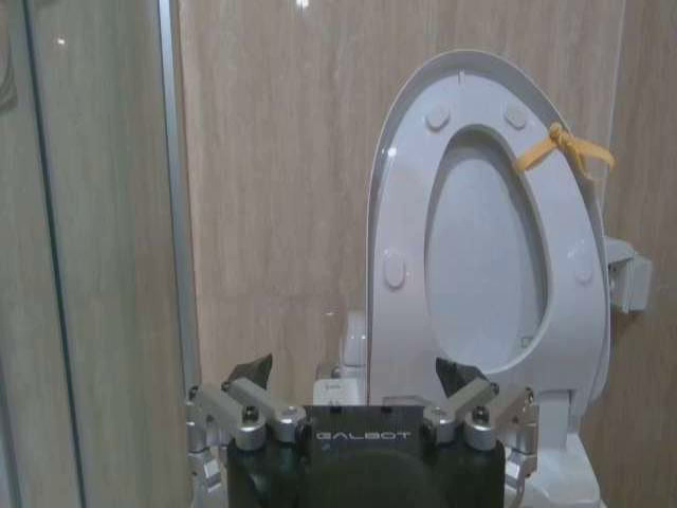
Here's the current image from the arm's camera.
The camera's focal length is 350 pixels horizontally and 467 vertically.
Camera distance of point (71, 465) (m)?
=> 0.512 m
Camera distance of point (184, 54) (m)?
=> 0.773 m
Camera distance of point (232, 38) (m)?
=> 0.772 m
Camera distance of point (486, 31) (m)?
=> 0.794 m
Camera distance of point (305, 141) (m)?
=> 0.808 m
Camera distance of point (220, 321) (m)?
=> 0.863 m
